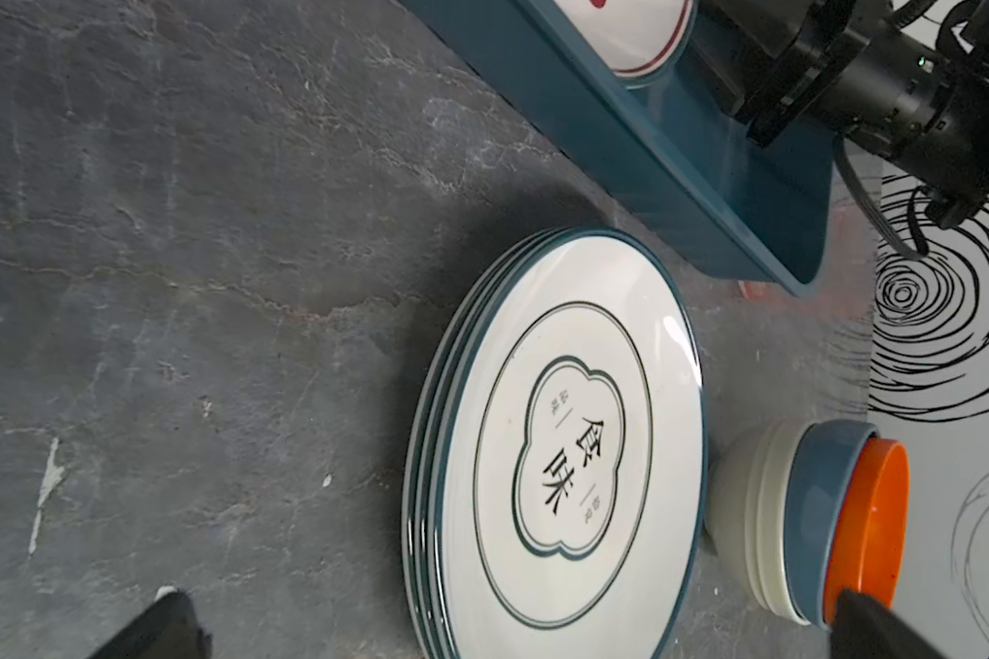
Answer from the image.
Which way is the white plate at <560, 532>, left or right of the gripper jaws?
From the hand's current position, the white plate at <560, 532> is to the right.
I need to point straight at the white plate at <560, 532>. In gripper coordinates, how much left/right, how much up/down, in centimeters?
The in-plane displacement from the gripper axis to the white plate at <560, 532> amounts to 2 centimeters right and 15 centimeters down.
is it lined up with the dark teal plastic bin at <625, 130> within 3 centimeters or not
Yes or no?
no
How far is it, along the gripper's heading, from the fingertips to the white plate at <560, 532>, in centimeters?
The gripper's remaining advance to be level with the white plate at <560, 532> is 15 centimeters.
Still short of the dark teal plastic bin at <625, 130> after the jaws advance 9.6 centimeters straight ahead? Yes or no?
yes
